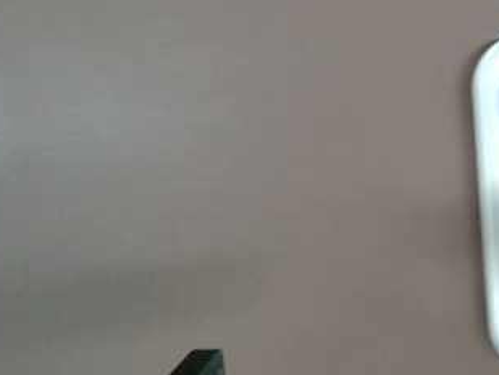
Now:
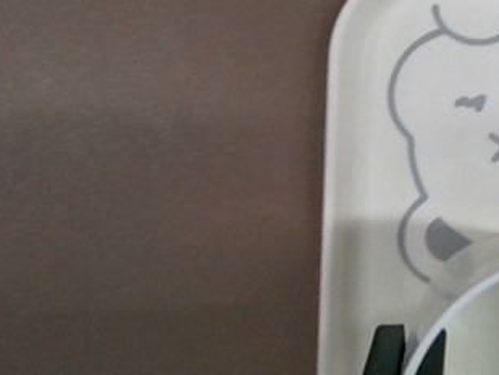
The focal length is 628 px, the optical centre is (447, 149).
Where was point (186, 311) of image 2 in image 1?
[414, 218]
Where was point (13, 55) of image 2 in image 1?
[317, 105]
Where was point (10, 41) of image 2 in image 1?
[315, 98]
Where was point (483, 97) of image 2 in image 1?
out of view
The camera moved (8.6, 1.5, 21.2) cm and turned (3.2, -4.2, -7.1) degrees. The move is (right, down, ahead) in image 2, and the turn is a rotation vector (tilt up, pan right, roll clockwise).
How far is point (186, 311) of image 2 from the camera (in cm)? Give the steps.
Same point in image 1: (414, 218)
Lens distortion: small
Corrected for the turn = (414, 218) rotated by (-3.2, 4.2, 7.1) degrees = (449, 252)
Shift in x = 449 - 186 = 263 px
Pixels from centre = 449 - 447 = 2 px
Depth = (focal length * move right - pixels from centre * move ahead) / shift = (628 * 8.6 - 2 * 21.2) / 263 = (5400.8 - 42.4) / 263 = 5358.4 / 263 = 20.4 cm
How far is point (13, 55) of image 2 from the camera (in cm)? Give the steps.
Same point in image 1: (317, 105)
Lens distortion: too large to triangulate
Depth by eye: about 19.5 cm
